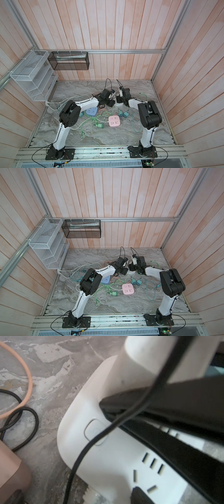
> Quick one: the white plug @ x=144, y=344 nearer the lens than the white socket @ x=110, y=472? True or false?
true
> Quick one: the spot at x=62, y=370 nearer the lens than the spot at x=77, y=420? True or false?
false
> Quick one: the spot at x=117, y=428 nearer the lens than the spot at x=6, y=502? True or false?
false
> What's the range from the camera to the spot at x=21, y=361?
113 millimetres
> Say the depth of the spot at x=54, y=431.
126 millimetres
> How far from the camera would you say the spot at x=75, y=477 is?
125 millimetres
